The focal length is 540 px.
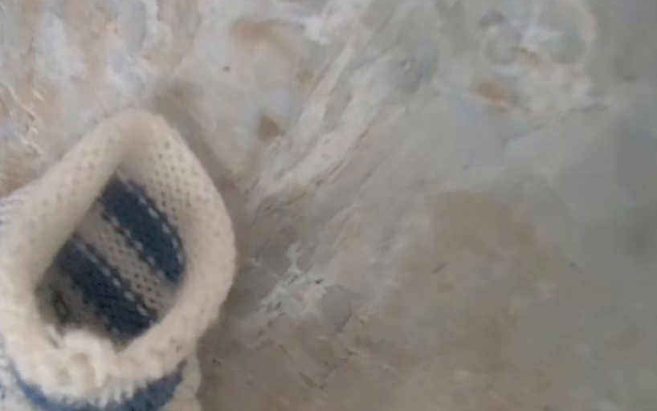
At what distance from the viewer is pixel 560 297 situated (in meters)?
0.11

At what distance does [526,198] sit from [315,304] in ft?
0.13

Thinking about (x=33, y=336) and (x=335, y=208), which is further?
(x=335, y=208)

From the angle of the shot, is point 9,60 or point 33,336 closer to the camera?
point 33,336

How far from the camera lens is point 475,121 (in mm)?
111

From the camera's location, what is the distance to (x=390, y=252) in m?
0.11

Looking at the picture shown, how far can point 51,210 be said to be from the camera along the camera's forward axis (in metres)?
0.08

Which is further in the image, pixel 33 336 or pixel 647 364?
pixel 647 364

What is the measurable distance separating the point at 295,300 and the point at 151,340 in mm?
37

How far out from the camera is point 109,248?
0.10 metres

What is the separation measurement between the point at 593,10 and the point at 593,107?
0.01m

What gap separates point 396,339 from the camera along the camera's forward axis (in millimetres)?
106

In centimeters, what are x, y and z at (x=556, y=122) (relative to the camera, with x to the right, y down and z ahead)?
(3.7, -1.1, 11.1)

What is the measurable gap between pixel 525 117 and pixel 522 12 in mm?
17

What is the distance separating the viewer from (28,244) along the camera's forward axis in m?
0.08

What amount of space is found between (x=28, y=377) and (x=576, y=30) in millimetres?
105

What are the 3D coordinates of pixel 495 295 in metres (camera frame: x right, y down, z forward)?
(0.029, 0.016, 0.107)

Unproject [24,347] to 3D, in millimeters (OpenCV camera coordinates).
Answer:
(-44, 19, 69)

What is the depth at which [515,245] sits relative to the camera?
0.11 meters

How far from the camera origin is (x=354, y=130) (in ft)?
0.36

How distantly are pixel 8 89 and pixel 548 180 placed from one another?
4.28 inches
